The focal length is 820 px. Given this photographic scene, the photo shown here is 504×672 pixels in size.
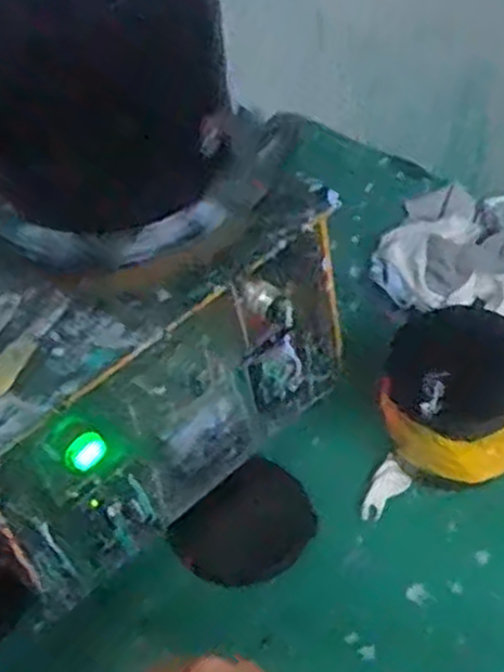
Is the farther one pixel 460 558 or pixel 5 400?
pixel 460 558

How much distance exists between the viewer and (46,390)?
530 mm

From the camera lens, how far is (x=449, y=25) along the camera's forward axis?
129.1 cm

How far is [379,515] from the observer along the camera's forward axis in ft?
2.267

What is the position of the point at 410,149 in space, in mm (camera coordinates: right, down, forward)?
(262, -306, 1382)

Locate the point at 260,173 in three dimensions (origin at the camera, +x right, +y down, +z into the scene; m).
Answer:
(0.007, -0.113, 0.592)

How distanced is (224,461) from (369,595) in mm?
165

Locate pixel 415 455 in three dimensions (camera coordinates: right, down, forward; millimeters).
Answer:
(134, 98, 661)

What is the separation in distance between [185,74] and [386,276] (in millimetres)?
396

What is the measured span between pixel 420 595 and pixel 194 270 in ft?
1.034

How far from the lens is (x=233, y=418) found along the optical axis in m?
0.669

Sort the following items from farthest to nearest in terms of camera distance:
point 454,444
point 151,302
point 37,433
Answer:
point 454,444, point 151,302, point 37,433

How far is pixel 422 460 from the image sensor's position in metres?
0.656

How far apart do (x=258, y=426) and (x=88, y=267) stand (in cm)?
21.9

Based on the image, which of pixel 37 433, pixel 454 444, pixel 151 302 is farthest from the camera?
pixel 454 444

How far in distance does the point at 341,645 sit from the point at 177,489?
18.1 centimetres

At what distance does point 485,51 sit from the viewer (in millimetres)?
1380

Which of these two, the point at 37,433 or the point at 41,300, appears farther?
the point at 41,300

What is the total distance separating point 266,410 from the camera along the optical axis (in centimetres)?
70.7

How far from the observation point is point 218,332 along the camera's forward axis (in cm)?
60.9

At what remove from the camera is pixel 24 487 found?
1.790ft

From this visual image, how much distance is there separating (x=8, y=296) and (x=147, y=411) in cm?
12.4

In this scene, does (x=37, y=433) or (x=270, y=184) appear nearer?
(x=37, y=433)
